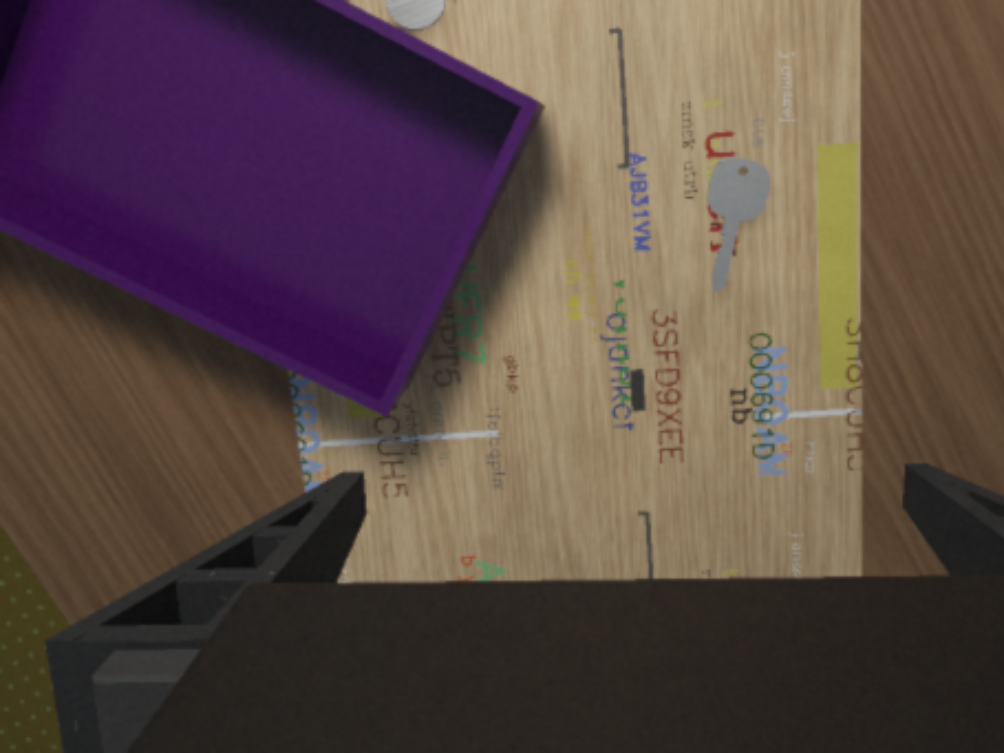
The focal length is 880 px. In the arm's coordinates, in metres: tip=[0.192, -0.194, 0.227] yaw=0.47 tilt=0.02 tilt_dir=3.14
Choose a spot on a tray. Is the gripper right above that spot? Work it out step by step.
Tray: at (241, 142)
Where the gripper would land: (608, 290)
Error right in the image ≈ -0.158 m
Error up in the image ≈ 0.067 m
Image right, in the arm's axes = (cos(yaw), sin(yaw)) = (cos(0.47), sin(0.47)) = (0.892, 0.453)
Image up, in the arm's axes = (-sin(yaw), cos(yaw)) = (-0.453, 0.892)
Move = error right * image right + error up * image up = -0.158 * (0.892, 0.453) + 0.067 * (-0.453, 0.892) = (-0.171, -0.012) m
Target = tip + move = (0.192, -0.194) + (-0.171, -0.012) = (0.021, -0.206) m
Distance to move = sqrt((-0.171)^2 + (-0.012)^2) = 0.171 m
Lined up (within 0.02 m)? 0.171 >= 0.02, so no
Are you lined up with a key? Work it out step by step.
Key: at (735, 204)
Where the gripper would land: (608, 290)
Error right in the image ≈ 0.055 m
Error up in the image ≈ 0.037 m
Image right, in the arm's axes = (cos(yaw), sin(yaw)) = (cos(0.47), sin(0.47)) = (0.892, 0.453)
Image up, in the arm's axes = (-sin(yaw), cos(yaw)) = (-0.453, 0.892)
Move = error right * image right + error up * image up = 0.055 * (0.892, 0.453) + 0.037 * (-0.453, 0.892) = (0.032, 0.058) m
Target = tip + move = (0.192, -0.194) + (0.032, 0.058) = (0.224, -0.136) m
Distance to move = sqrt(0.032^2 + 0.058^2) = 0.066 m
Lined up (within 0.02 m)? 0.066 >= 0.02, so no
